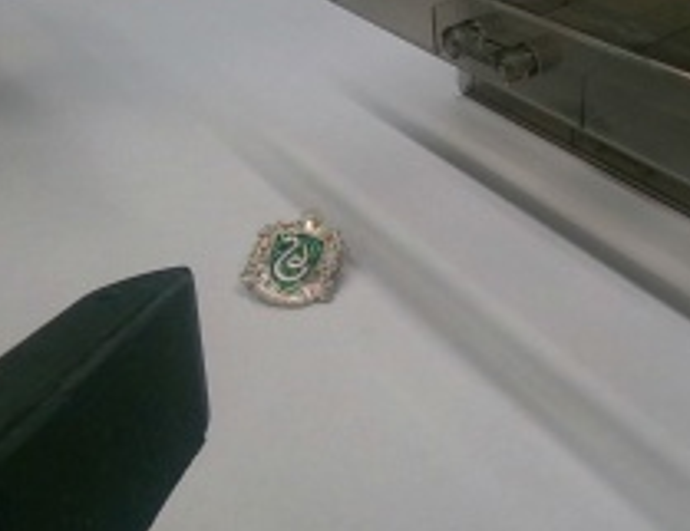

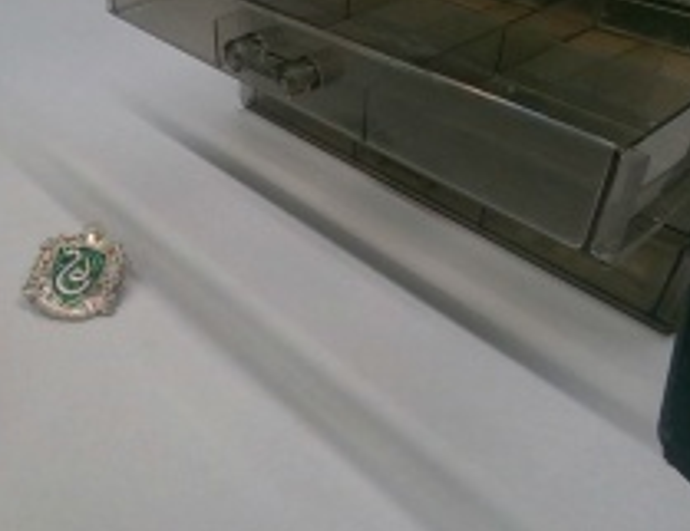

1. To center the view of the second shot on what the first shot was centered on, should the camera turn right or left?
Left.
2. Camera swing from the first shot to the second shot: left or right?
Right.
